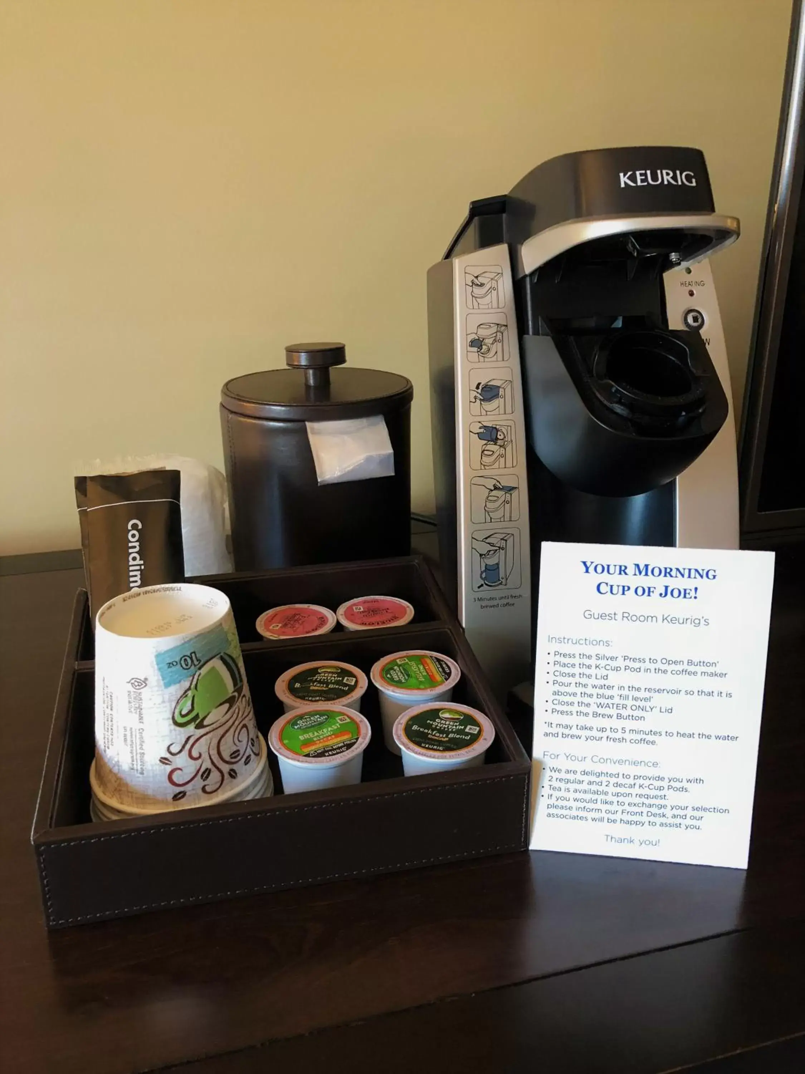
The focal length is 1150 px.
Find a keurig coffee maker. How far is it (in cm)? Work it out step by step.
Pixel: (579, 378)
Opposite edges: (506, 687), (630, 150)
Apparent size = √((630 − 506)² + (687 − 150)²) = 551 px
Real size ≈ 30.4 cm
Distance from the camera = focal length × real size ÷ apparent size = 1150 × 30.4 ÷ 551 = 63.4 cm
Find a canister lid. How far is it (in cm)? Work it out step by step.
Pixel: (316, 388)
Opposite edges: (221, 390), (412, 388)
Apparent size = √((412 − 221)² + (390 − 388)²) = 191 px
Real size ≈ 12.1 cm
Distance from the camera = focal length × real size ÷ apparent size = 1150 × 12.1 ÷ 191 = 72.9 cm
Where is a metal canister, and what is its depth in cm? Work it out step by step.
Pixel: (291, 472)
Opposite edges: (308, 345), (315, 562)
Apparent size = √((315 − 308)² + (562 − 345)²) = 217 px
Real size ≈ 13.8 cm
Distance from the camera = focal length × real size ÷ apparent size = 1150 × 13.8 ÷ 217 = 73.1 cm
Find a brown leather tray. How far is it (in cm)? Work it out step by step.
Pixel: (297, 818)
Opposite edges: (35, 848), (499, 711)
Apparent size = √((499 − 35)² + (848 − 711)²) = 484 px
Real size ≈ 22.3 cm
Distance from the camera = focal length × real size ÷ apparent size = 1150 × 22.3 ÷ 484 = 53.0 cm
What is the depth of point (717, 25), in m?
0.896
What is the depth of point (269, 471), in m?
0.720
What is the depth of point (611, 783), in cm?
55.3
